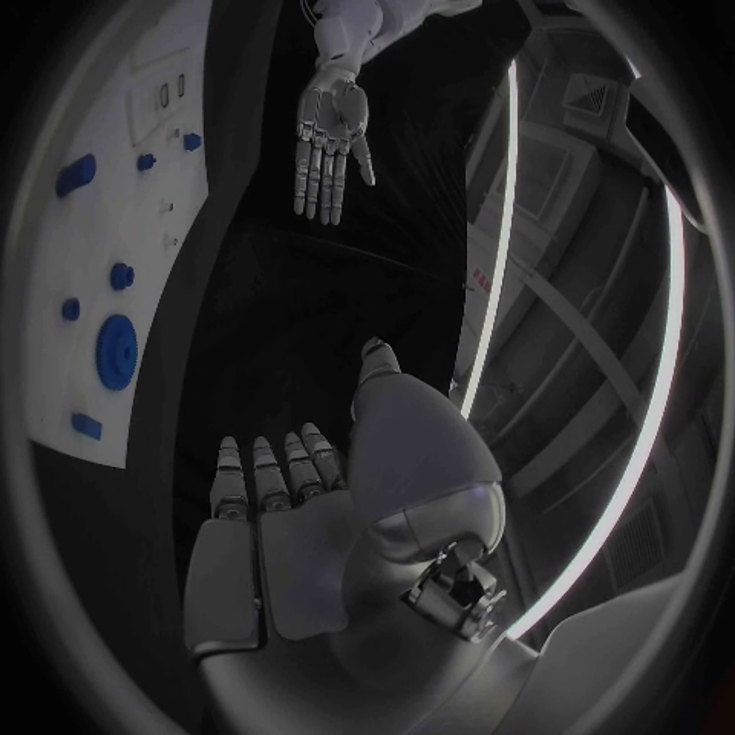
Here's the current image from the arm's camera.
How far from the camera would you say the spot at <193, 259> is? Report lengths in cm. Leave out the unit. 28.5
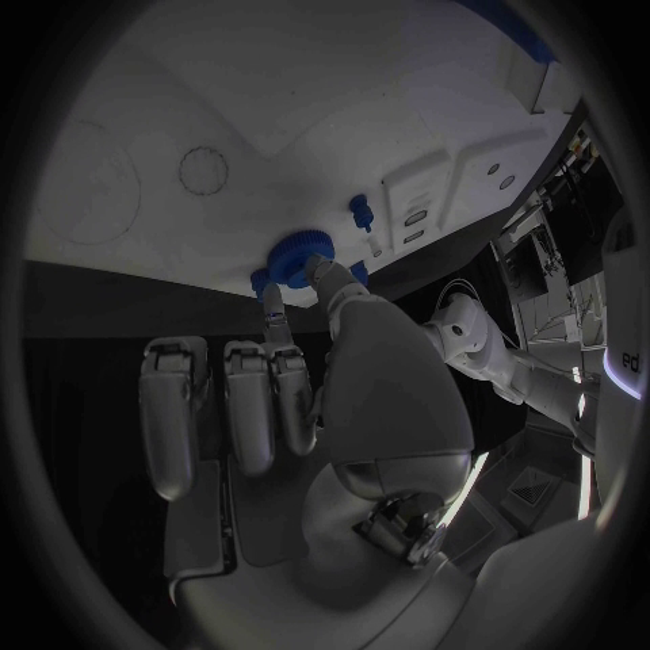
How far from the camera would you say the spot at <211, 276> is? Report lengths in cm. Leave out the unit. 13.7
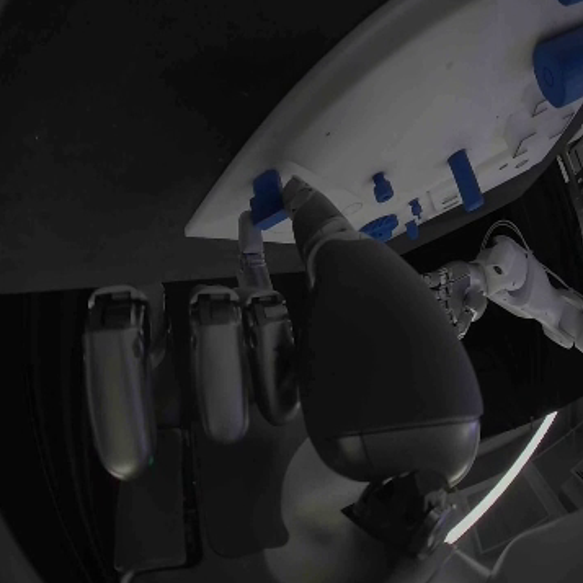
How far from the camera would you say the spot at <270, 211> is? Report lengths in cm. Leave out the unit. 12.2
